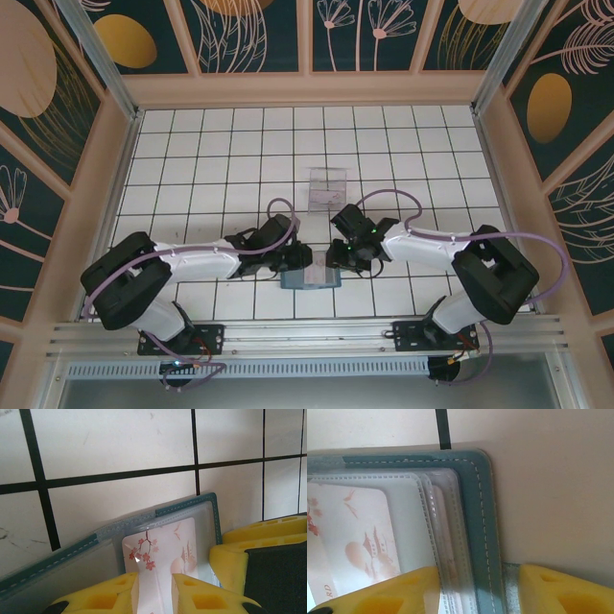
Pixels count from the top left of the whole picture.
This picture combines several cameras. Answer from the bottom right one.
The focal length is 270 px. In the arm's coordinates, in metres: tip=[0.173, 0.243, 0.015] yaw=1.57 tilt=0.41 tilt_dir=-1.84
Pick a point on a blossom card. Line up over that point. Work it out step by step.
Blossom card: pixel (351, 532)
Going straight down, the gripper lands at: (481, 576)
Error right in the picture ≈ -0.052 m
Error up in the picture ≈ 0.010 m
Picture right, in the arm's axes = (cos(yaw), sin(yaw)) = (cos(1.57), sin(1.57)) = (0.001, 1.000)
Picture up, in the arm's axes = (-sin(yaw), cos(yaw)) = (-1.000, 0.001)
Move = error right × picture right + error up × picture up = -0.052 × (0.001, 1.000) + 0.010 × (-1.000, 0.001) = (-0.010, -0.052) m
Target = tip + move = (0.173, 0.243) + (-0.010, -0.052) = (0.163, 0.191) m
Distance to move = √((-0.010)² + (-0.052)²) = 0.053 m
Lined up to begin with (within 0.02 m)? 0.053 ≥ 0.02, so no
